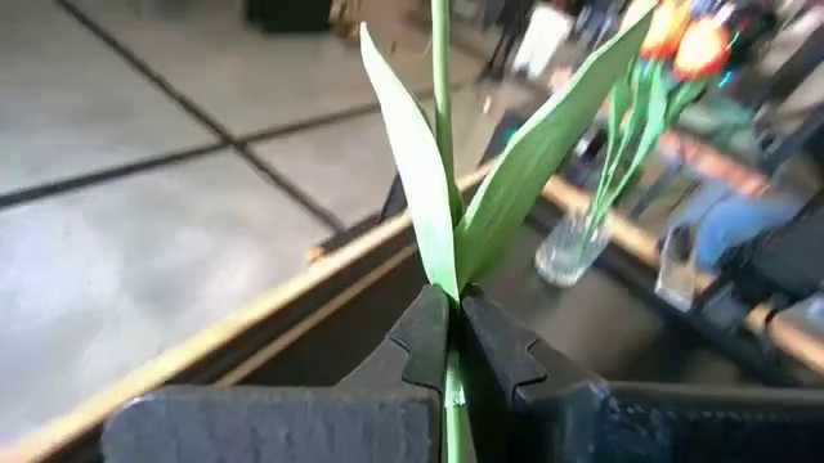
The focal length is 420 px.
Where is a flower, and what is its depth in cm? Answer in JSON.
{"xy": [702, 55], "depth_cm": 35.3}
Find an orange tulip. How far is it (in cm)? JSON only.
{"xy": [664, 37], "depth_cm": 36.4}
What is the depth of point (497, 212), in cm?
10.6
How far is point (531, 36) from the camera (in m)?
4.242
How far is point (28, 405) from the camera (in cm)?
97.9
